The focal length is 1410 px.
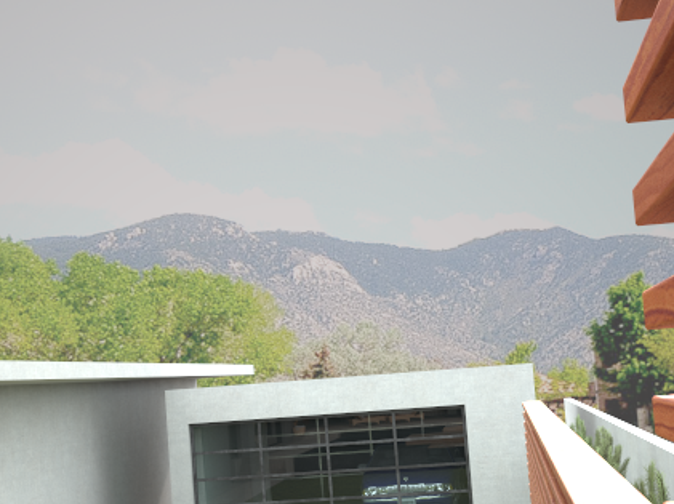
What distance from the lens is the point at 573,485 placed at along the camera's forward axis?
11.1ft

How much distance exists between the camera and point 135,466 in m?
29.5

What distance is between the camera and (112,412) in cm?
2814

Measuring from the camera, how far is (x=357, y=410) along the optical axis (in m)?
25.9

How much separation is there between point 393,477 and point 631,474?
7.80 meters

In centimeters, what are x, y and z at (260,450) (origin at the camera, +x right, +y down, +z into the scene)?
(-143, 368, 2614)

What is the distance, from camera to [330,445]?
25990mm

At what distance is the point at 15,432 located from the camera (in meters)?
22.4

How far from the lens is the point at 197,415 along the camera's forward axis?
2621cm

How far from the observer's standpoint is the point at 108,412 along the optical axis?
27799 millimetres

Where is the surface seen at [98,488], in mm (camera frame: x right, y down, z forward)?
(-4538, 4507, 26698)

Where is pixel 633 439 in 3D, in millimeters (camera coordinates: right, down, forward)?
(3730, 2368, 17965)

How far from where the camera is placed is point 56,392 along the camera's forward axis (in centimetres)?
2472
